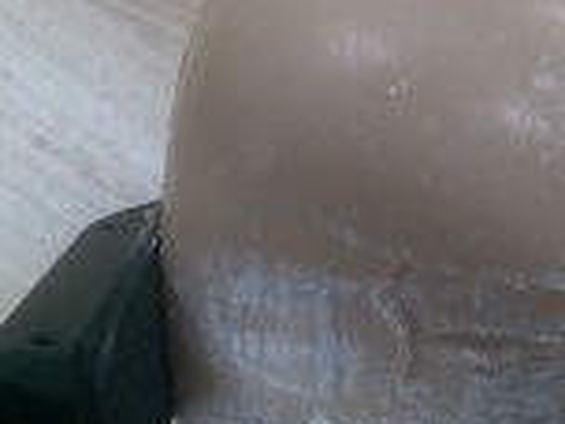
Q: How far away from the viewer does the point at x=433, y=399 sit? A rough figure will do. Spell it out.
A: Eight centimetres
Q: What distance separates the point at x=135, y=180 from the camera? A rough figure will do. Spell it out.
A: Sixteen centimetres
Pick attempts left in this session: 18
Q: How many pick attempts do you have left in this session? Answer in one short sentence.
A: I have 18 pick attempts left.
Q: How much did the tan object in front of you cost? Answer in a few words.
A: Can't tell from the photo.
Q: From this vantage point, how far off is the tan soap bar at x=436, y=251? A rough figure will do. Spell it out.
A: Seven centimetres
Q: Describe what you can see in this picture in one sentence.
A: A close-up, slightly blurry view shows a smooth tan soap-like bar with whitish residue and worn markings, next to a dark angular piece, over a pale wood-grain surface.
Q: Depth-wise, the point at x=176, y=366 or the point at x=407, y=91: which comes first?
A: The point at x=407, y=91
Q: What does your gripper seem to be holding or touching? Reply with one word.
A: Soap
